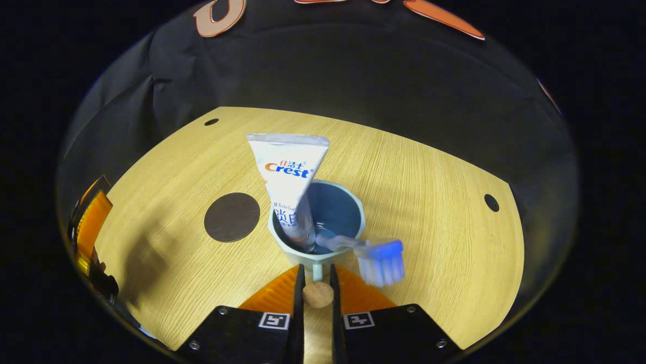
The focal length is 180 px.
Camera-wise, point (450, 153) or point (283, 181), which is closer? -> point (283, 181)
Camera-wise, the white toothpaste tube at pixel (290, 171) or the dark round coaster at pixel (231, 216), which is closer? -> white toothpaste tube
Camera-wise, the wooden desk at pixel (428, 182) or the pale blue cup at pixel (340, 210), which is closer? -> pale blue cup
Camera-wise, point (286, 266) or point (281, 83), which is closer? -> point (286, 266)
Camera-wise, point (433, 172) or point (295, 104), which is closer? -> point (433, 172)
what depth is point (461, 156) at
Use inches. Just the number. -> 14
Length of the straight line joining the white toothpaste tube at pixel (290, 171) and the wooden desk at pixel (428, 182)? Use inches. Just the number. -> 12
